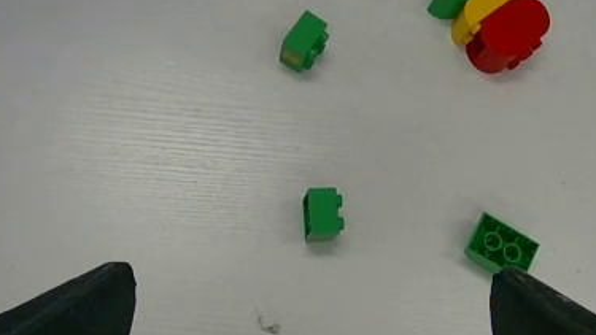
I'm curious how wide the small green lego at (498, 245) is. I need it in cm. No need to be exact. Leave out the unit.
5
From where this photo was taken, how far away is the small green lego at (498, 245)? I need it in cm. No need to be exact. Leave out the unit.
44
